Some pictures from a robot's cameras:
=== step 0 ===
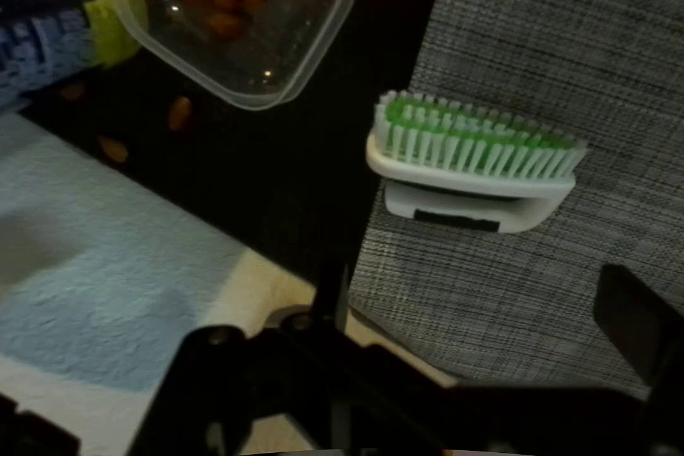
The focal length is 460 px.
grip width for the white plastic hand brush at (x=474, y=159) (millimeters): 58
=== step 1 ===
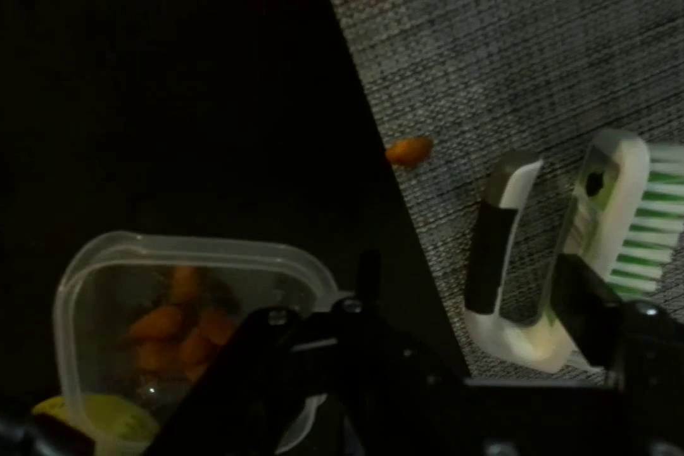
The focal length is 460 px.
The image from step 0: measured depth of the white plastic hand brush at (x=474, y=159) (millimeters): 216
